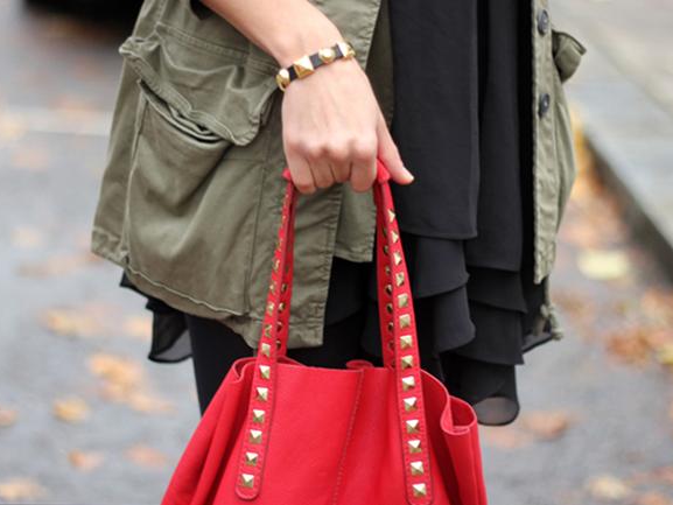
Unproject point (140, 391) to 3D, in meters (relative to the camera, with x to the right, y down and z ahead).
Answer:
(-0.63, 0.45, 7.81)

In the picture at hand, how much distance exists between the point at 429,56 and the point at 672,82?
10.7 m

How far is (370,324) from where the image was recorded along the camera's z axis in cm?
341

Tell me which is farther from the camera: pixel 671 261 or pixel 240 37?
pixel 671 261

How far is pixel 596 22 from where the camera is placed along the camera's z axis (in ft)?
55.1

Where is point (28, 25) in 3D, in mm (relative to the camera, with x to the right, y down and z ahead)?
(-2212, -1634, 17358)

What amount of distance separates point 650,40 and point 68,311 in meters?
7.84

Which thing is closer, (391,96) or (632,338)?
(391,96)

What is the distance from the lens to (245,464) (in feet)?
10.1

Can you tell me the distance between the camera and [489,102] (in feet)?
11.3

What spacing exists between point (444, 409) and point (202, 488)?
35 cm

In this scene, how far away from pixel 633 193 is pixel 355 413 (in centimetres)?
750

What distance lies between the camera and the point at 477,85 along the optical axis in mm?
3393

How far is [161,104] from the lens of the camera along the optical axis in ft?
11.1

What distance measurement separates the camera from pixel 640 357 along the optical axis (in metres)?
8.50

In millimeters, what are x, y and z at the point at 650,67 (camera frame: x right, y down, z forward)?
(1875, -1109, 14449)

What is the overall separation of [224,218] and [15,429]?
4.08 metres

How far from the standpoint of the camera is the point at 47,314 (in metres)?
8.72

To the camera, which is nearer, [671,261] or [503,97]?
[503,97]

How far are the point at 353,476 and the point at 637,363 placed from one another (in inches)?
213

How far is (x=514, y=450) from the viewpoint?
7.24 meters
